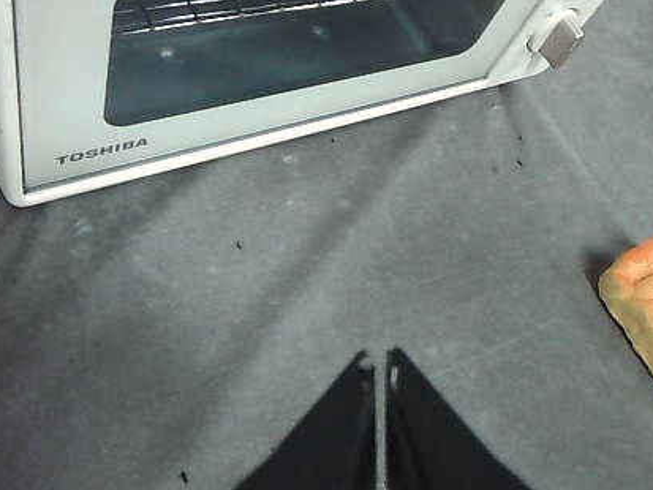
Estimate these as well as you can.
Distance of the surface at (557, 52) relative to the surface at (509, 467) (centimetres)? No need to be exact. 26 cm.
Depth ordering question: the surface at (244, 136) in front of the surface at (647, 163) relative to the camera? Yes.
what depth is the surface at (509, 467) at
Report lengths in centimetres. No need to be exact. 38 cm.
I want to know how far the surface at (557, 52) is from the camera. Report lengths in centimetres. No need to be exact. 45 cm.
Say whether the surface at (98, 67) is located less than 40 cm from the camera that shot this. Yes.
